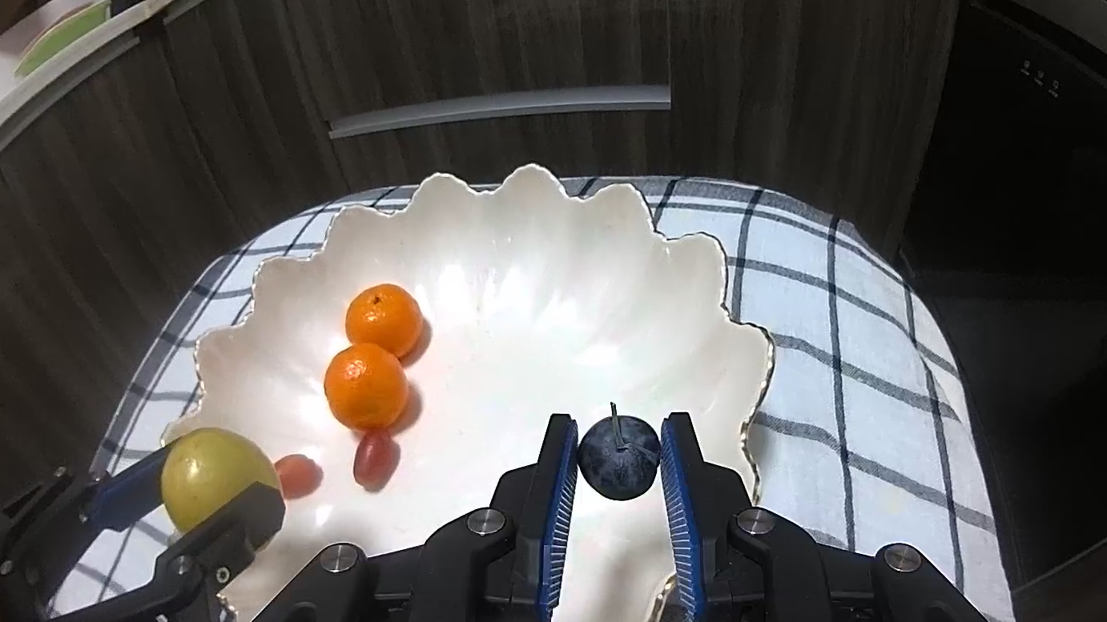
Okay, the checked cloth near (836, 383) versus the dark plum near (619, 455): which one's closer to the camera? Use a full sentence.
Comparing the checked cloth near (836, 383) with the dark plum near (619, 455), the nearer to the camera is the dark plum.
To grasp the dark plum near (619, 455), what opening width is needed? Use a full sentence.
The dark plum near (619, 455) has a width of 0.8 inches.
